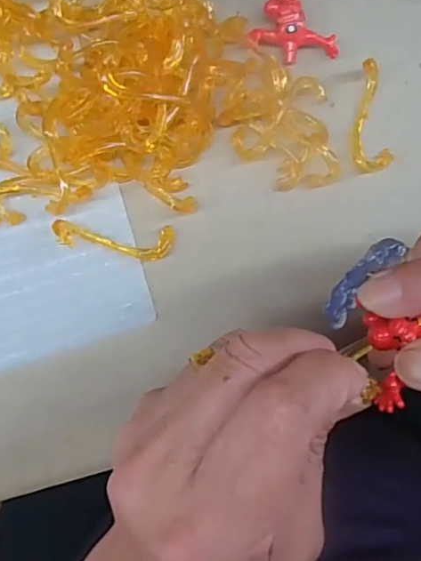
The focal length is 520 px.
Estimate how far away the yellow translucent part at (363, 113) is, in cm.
27.3
